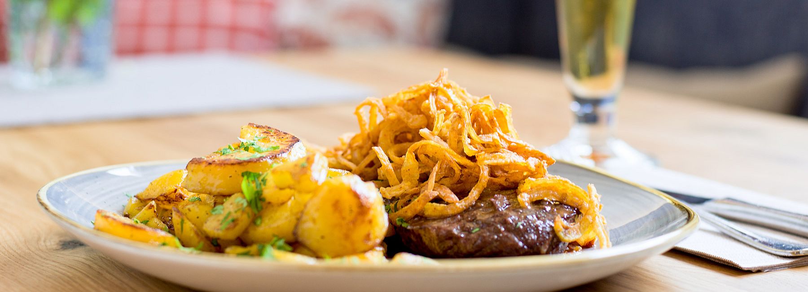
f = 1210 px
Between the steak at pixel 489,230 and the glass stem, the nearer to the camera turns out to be the steak.
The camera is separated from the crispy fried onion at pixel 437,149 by 50 cm.
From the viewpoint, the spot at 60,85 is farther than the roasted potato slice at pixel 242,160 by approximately 54 cm.
